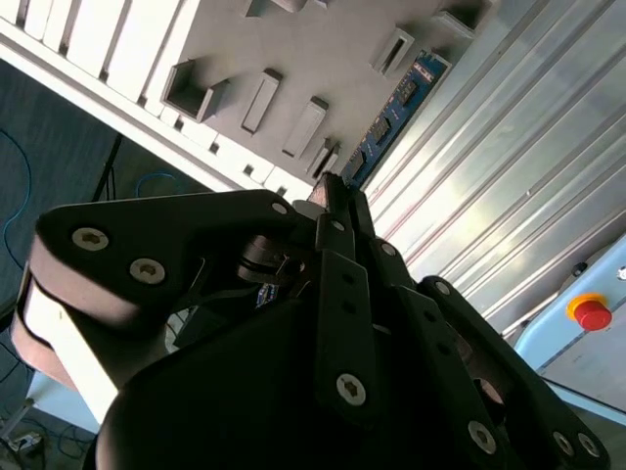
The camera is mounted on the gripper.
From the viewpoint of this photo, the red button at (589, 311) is 14.5 inches away.
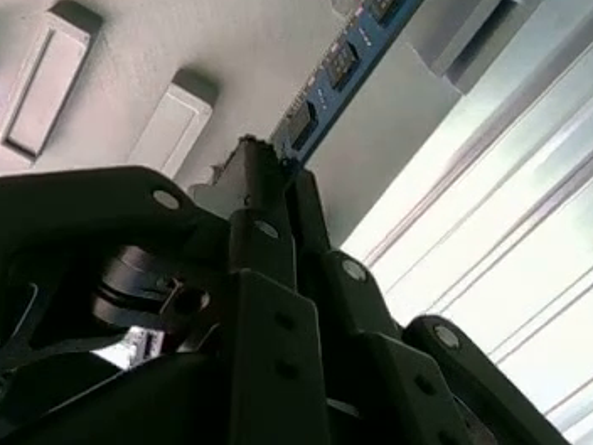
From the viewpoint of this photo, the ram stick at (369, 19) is 6.1 inches away.
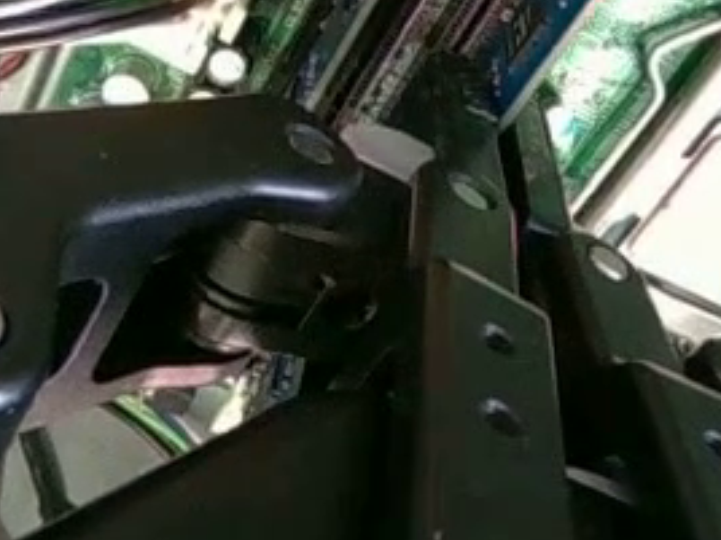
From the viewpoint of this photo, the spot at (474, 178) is 5.2 inches away.
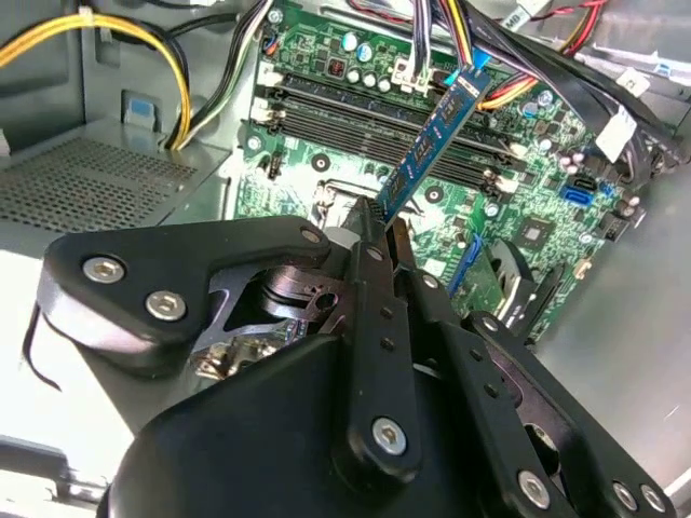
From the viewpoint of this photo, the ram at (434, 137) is 5.9 inches away.
